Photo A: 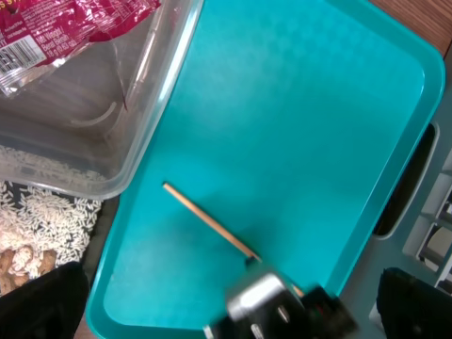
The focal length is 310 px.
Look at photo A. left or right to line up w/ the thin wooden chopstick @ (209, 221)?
left

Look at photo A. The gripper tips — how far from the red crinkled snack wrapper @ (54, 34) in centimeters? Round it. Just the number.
21

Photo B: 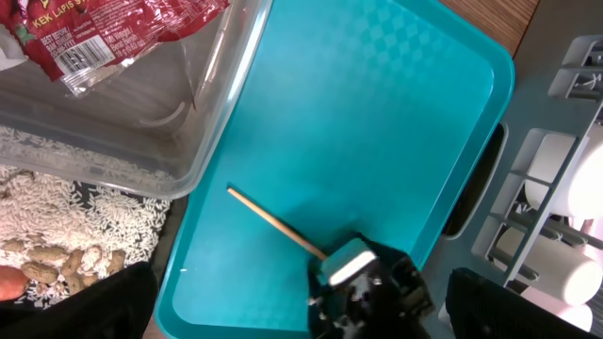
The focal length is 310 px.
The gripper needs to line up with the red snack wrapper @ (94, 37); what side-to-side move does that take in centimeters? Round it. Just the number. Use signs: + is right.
-14

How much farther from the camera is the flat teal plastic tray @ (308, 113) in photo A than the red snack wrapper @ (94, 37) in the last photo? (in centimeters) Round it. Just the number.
12

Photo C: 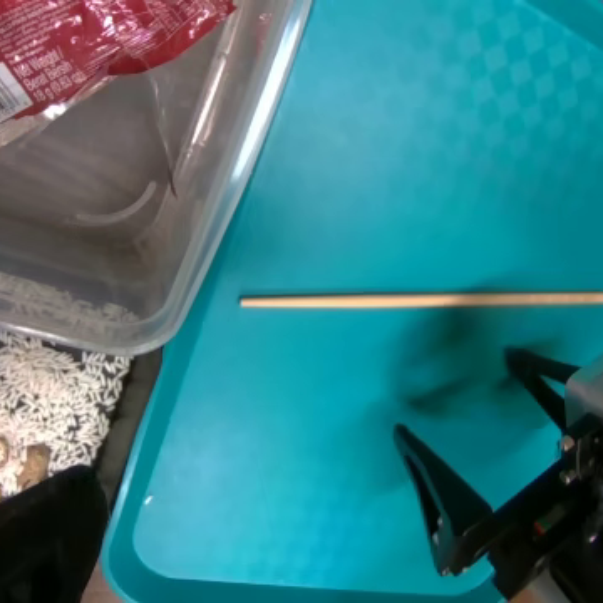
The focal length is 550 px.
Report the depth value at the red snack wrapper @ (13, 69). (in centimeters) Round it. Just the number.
20

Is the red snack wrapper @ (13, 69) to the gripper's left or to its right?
left

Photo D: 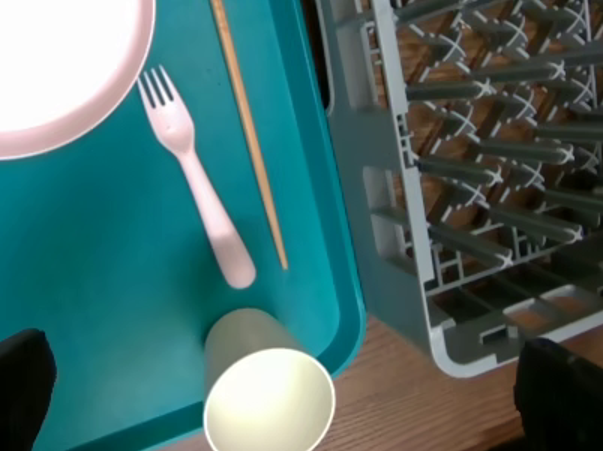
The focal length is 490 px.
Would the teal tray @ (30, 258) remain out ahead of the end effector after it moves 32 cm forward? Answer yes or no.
no

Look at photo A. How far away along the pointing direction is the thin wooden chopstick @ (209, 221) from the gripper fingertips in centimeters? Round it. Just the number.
19

